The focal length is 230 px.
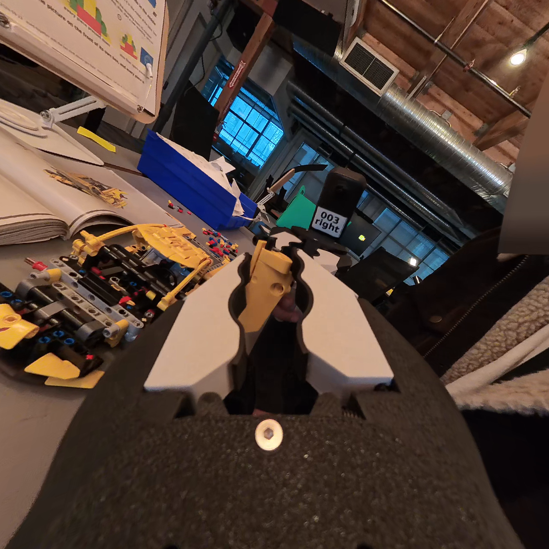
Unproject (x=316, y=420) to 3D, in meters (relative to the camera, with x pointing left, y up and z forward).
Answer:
(-0.010, -0.033, 0.052)

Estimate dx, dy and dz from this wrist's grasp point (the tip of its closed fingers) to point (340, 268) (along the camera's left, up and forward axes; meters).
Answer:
(-0.063, -0.009, 0.068)

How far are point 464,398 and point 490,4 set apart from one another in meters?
3.821

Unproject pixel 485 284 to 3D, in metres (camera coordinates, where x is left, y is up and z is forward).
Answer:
(-0.259, -0.012, 0.283)

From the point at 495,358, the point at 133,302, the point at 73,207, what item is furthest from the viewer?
the point at 73,207

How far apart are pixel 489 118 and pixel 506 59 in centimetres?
88.7

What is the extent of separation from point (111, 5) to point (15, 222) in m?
0.405

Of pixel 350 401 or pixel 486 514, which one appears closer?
pixel 486 514

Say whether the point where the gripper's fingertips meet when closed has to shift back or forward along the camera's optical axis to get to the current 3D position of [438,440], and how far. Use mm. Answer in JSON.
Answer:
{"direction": "back", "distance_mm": 100}

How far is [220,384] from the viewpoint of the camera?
0.223 ft

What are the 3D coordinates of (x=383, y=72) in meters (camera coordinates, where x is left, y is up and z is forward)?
(-1.350, 2.506, 2.858)

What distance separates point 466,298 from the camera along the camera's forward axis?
292 mm

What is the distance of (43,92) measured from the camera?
2696mm

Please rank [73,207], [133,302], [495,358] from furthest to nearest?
[73,207]
[495,358]
[133,302]

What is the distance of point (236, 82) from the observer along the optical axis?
3845 millimetres

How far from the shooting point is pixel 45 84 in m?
2.814

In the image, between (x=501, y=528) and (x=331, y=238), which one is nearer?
(x=501, y=528)

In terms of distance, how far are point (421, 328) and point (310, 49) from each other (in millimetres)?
4167

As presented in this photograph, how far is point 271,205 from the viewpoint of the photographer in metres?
3.286

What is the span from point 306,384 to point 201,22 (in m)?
6.180

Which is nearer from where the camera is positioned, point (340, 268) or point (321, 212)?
point (340, 268)

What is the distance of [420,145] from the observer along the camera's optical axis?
323.4 cm

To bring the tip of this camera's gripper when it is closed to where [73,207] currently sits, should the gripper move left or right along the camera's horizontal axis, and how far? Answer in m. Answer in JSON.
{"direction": "left", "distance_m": 0.215}

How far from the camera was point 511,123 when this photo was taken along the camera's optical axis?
2726 mm

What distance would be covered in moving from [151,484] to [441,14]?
424.6cm

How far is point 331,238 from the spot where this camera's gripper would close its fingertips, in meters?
0.172

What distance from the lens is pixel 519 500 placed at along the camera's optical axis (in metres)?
0.153
